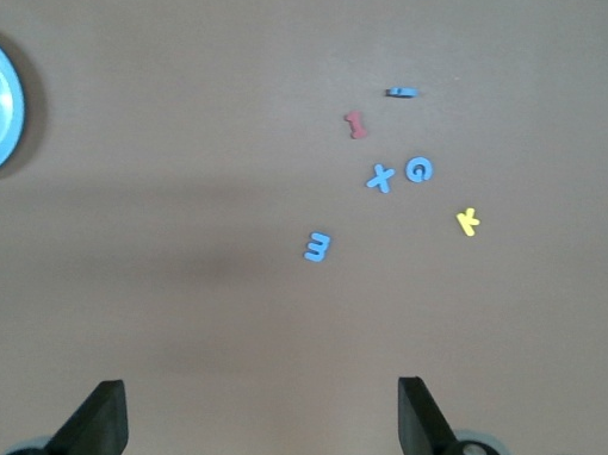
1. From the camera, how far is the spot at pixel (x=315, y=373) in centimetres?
64.9 cm
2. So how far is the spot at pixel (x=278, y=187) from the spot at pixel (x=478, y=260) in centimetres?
28.0 cm
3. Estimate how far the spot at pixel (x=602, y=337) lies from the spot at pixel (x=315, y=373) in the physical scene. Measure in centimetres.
39.5 cm
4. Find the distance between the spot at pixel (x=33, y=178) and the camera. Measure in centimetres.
59.0 cm
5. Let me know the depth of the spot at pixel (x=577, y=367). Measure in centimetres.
64.5 cm
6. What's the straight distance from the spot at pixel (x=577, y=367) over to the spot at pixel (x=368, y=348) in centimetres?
29.0 cm
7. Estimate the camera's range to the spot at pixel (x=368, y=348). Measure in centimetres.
64.0 cm
